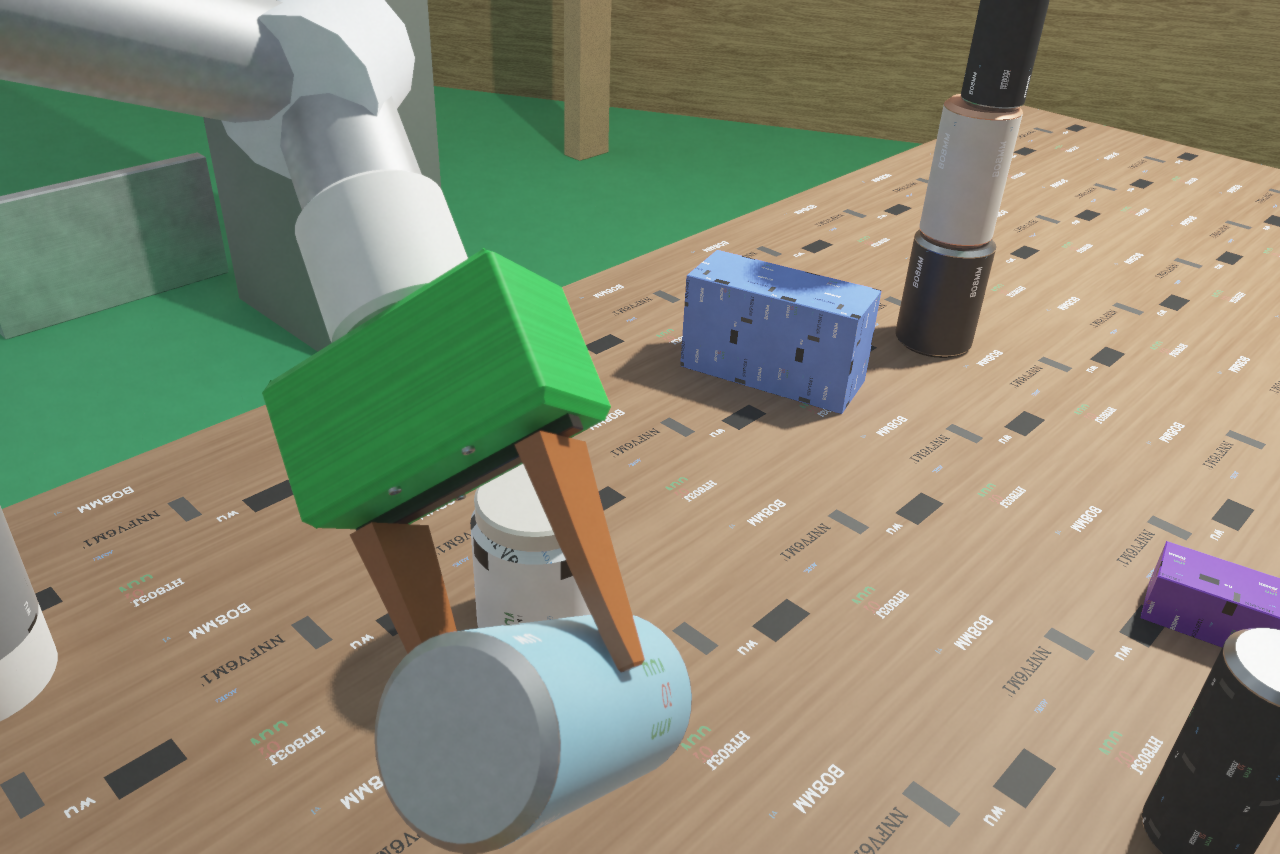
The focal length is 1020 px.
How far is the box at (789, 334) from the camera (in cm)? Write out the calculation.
Real size ≈ 16.6 cm
Edges: (684, 308), (869, 354)
Size in the image = √((869 − 684)² + (354 − 308)²) = 191 px
Distance from the camera = focal length × real size / size in the image = 1020 × 16.6 / 191 = 88.6 cm
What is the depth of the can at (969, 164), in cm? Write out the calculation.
Real size ≈ 11.9 cm
Edges: (951, 246), (982, 110)
Size in the image = √((982 − 951)² + (246 − 110)²) = 139 px
Distance from the camera = focal length × real size / size in the image = 1020 × 11.9 / 139 = 87.3 cm
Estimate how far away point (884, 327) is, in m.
1.03
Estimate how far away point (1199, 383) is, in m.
0.96
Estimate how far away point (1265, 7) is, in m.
3.15
